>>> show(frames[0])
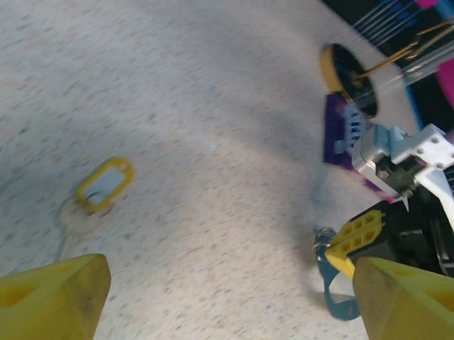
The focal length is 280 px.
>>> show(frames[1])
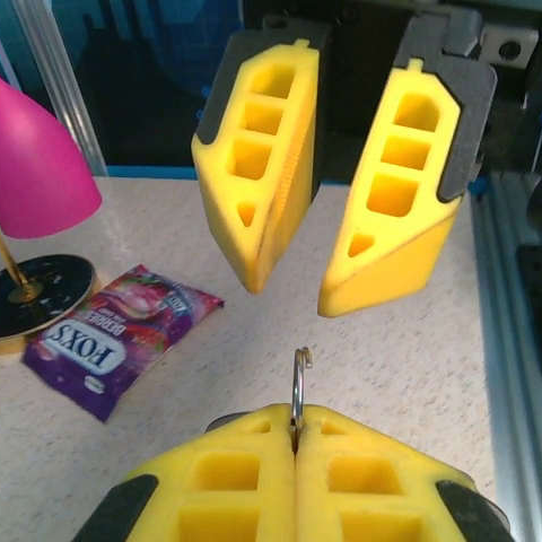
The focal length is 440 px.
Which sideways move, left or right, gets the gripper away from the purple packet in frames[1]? right
